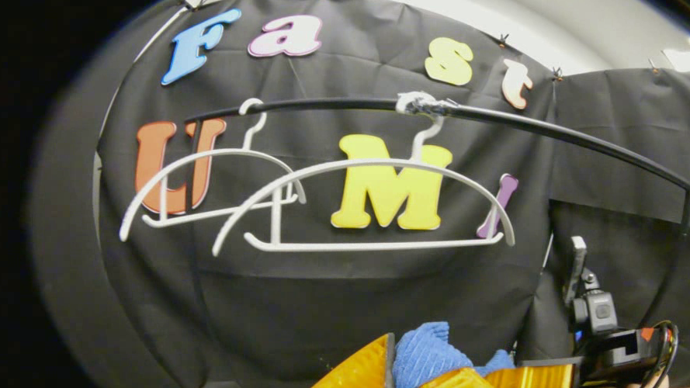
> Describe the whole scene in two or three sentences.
Two white hangers hang from a thin black rod in front of a dark cloth backdrop. Colourful letters are fixed to the backdrop, and orange gripper parts with some blue fabric show at the bottom. A small dark device with cables is at the lower right.
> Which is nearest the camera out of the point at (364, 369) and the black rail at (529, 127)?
Between the black rail at (529, 127) and the point at (364, 369), the nearer to the camera turns out to be the point at (364, 369).
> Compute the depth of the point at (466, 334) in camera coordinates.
The point at (466, 334) is at a depth of 70.7 centimeters.
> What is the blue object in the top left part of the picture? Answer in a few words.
A letter F
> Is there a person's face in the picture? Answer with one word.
No
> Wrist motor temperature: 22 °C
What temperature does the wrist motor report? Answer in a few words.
22 °C
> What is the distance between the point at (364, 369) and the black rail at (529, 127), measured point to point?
The direct distance between the point at (364, 369) and the black rail at (529, 127) works out to 26.6 centimeters.
